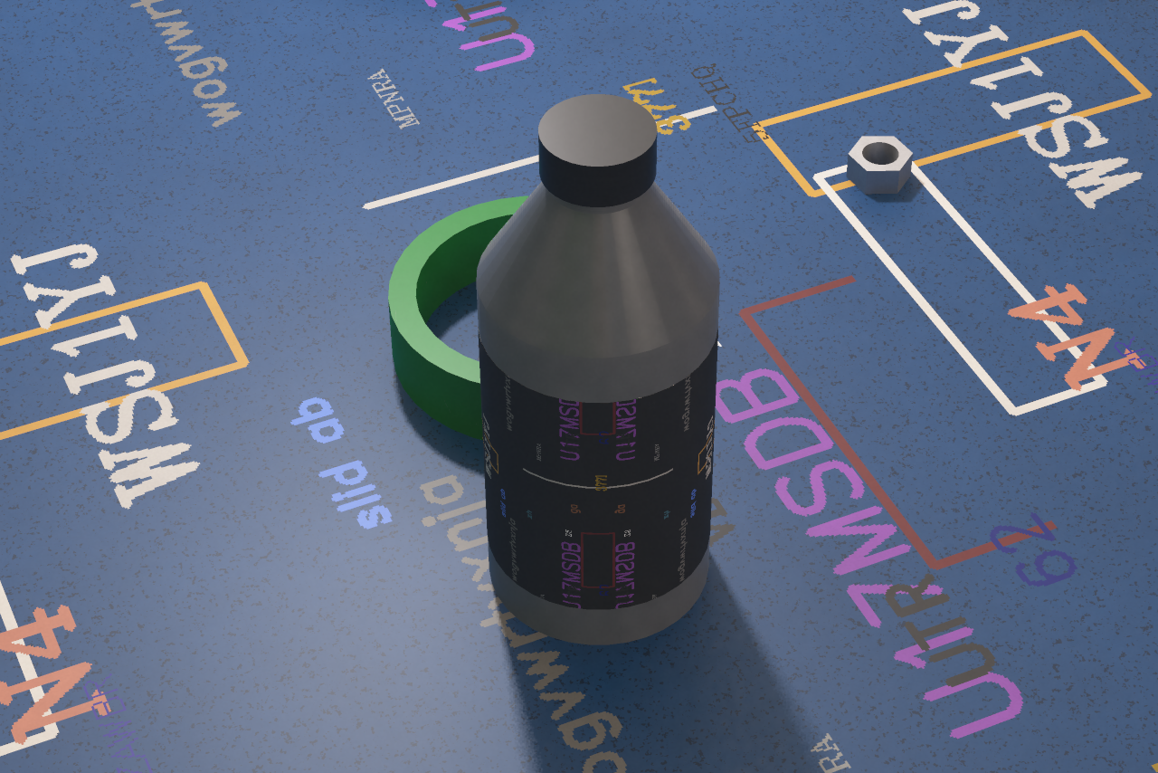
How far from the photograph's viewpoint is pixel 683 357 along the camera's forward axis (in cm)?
67.1

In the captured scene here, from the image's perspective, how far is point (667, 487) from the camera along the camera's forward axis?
2.296 feet

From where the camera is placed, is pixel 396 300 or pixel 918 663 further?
pixel 396 300

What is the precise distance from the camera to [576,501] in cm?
69.6

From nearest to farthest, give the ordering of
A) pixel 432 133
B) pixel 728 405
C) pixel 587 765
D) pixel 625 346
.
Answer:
1. pixel 625 346
2. pixel 587 765
3. pixel 728 405
4. pixel 432 133

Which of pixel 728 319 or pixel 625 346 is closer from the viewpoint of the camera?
pixel 625 346

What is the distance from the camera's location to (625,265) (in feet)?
2.15

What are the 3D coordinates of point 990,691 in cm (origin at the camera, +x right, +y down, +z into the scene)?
(11.5, 8.5, 72.1)

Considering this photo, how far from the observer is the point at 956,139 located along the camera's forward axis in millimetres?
906

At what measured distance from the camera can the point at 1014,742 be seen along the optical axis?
70.8 cm

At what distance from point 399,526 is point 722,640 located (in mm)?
105

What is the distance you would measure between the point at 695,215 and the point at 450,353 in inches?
4.95

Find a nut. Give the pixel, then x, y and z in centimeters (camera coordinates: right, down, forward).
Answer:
[879, 165], at (10.2, -7.5, 87.9)

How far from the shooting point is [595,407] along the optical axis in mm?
672

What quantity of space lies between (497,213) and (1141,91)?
249mm

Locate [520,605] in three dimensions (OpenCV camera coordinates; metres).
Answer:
(-0.017, 0.063, 0.737)

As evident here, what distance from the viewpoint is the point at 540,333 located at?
662 mm

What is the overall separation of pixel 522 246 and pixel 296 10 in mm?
332
